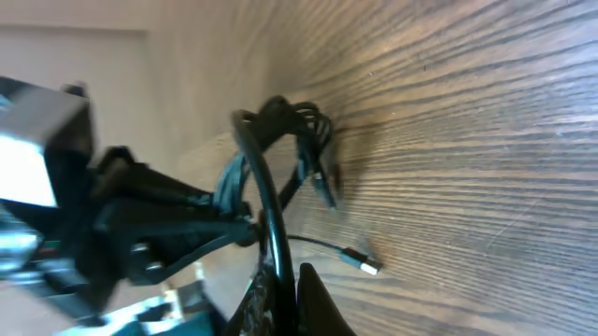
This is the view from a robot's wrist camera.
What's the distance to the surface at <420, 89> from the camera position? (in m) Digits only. 0.172
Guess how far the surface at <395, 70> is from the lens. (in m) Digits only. 0.183
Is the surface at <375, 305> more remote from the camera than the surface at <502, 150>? Yes.
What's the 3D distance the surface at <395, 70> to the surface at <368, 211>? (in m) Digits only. 0.103
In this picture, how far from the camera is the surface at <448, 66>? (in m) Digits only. 0.156
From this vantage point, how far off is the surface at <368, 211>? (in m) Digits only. 0.229
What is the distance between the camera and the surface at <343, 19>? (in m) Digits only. 0.211
